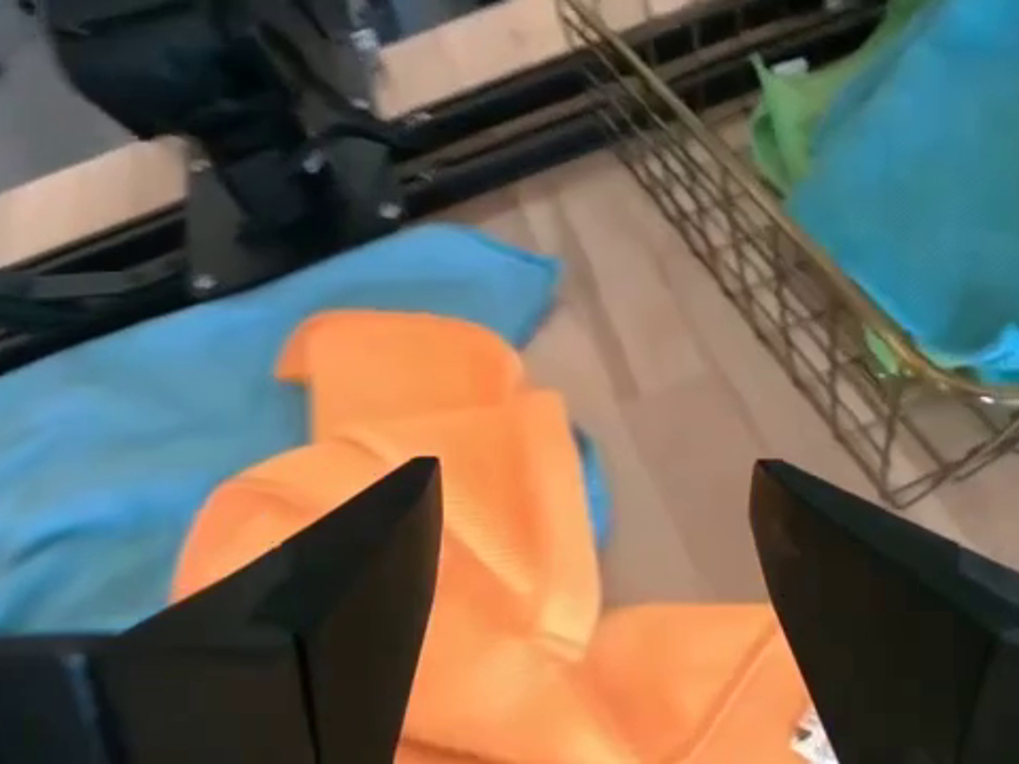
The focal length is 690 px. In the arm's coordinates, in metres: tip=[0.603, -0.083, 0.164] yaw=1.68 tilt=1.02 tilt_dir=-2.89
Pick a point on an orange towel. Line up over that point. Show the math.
Orange towel: at (665, 682)
Where the gripper would land: (677, 708)
Gap right in the picture ≈ -0.002 m
Gap up in the picture ≈ 0.007 m
Picture right, in the arm's axes = (cos(yaw), sin(yaw)) = (cos(1.68), sin(1.68)) = (-0.109, 0.994)
Picture up, in the arm's axes = (-sin(yaw), cos(yaw)) = (-0.994, -0.109)
Move = gap right × picture right + gap up × picture up = -0.002 × (-0.109, 0.994) + 0.007 × (-0.994, -0.109) = (-0.007, -0.003) m
Target = tip + move = (0.603, -0.083) + (-0.007, -0.003) = (0.596, -0.086) m
Length of the move = √((-0.007)² + (-0.003)²) = 0.008 m
Lined up already (within 0.02 m)? 0.008 < 0.02, so yes
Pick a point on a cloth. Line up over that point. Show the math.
Cloth: at (43, 478)
Where the gripper would land: (677, 708)
Gap right in the picture ≈ -0.289 m
Gap up in the picture ≈ 0.109 m
Picture right, in the arm's axes = (cos(yaw), sin(yaw)) = (cos(1.68), sin(1.68)) = (-0.109, 0.994)
Picture up, in the arm's axes = (-sin(yaw), cos(yaw)) = (-0.994, -0.109)
Move = gap right × picture right + gap up × picture up = -0.289 × (-0.109, 0.994) + 0.109 × (-0.994, -0.109) = (-0.077, -0.299) m
Target = tip + move = (0.603, -0.083) + (-0.077, -0.299) = (0.526, -0.382) m
Length of the move = √((-0.077)² + (-0.299)²) = 0.309 m
Lined up already (within 0.02 m)? 0.309 ≥ 0.02, so no
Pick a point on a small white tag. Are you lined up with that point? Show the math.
Small white tag: at (792, 66)
Where the gripper would land: (677, 708)
Gap right in the picture ≈ 0.098 m
Gap up in the picture ≈ 0.306 m
Picture right, in the arm's axes = (cos(yaw), sin(yaw)) = (cos(1.68), sin(1.68)) = (-0.109, 0.994)
Picture up, in the arm's axes = (-sin(yaw), cos(yaw)) = (-0.994, -0.109)
Move = gap right × picture right + gap up × picture up = 0.098 × (-0.109, 0.994) + 0.306 × (-0.994, -0.109) = (-0.315, 0.064) m
Target = tip + move = (0.603, -0.083) + (-0.315, 0.064) = (0.288, -0.019) m
Length of the move = √((-0.315)² + 0.064²) = 0.321 m
Lined up (within 0.02 m)? 0.321 ≥ 0.02, so no
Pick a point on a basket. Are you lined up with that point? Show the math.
Basket: at (924, 423)
Where the gripper would land: (677, 708)
Gap right in the picture ≈ 0.109 m
Gap up in the picture ≈ 0.101 m
Picture right, in the arm's axes = (cos(yaw), sin(yaw)) = (cos(1.68), sin(1.68)) = (-0.109, 0.994)
Picture up, in the arm's axes = (-sin(yaw), cos(yaw)) = (-0.994, -0.109)
Move = gap right × picture right + gap up × picture up = 0.109 × (-0.109, 0.994) + 0.101 × (-0.994, -0.109) = (-0.112, 0.097) m
Target = tip + move = (0.603, -0.083) + (-0.112, 0.097) = (0.491, 0.014) m
Length of the move = √((-0.112)² + 0.097²) = 0.148 m
Lined up (within 0.02 m)? 0.148 ≥ 0.02, so no
